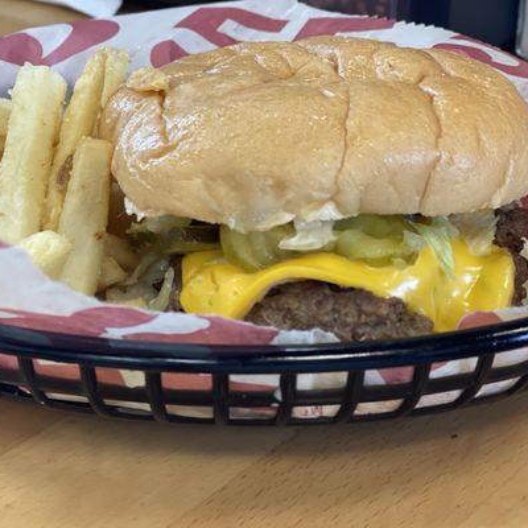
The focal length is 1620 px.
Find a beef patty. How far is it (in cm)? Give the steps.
Pixel: (366, 304)
Edge pixels: (170, 309), (527, 262)
Apparent span = √((527 − 170)² + (309 − 262)²) = 360 px
Actual span ≈ 9.1 cm
Distance from the camera = focal length × actual span / apparent span = 1620 × 9.1 / 360 = 41.0 cm
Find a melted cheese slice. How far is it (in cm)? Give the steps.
Pixel: (343, 272)
Edge pixels: (182, 280), (512, 283)
Apparent span = √((512 − 182)² + (283 − 280)²) = 330 px
Actual span ≈ 8.6 cm
Distance from the camera = focal length × actual span / apparent span = 1620 × 8.6 / 330 = 42.2 cm
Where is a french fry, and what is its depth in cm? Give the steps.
Pixel: (74, 133)
Edge pixels: (45, 227), (100, 49)
Apparent span = √((100 − 45)² + (227 − 49)²) = 186 px
Actual span ≈ 5.3 cm
Distance from the camera = focal length × actual span / apparent span = 1620 × 5.3 / 186 = 46.2 cm
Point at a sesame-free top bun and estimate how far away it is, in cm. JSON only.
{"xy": [322, 132], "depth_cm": 40.9}
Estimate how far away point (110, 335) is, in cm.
37.7
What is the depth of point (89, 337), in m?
0.37
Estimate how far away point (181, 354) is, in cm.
36.4
